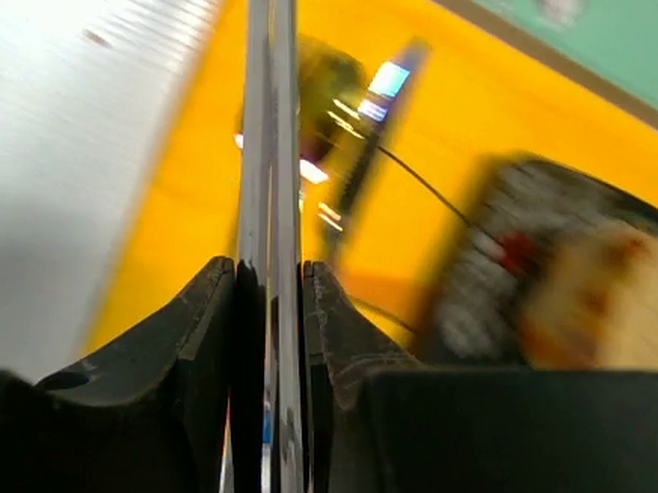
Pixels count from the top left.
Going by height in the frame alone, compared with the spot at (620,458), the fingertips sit higher.
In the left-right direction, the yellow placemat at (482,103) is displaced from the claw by 11.1 cm right.
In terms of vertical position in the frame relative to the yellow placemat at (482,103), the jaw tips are further down.
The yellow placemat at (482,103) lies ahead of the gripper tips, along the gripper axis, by 17.5 cm.
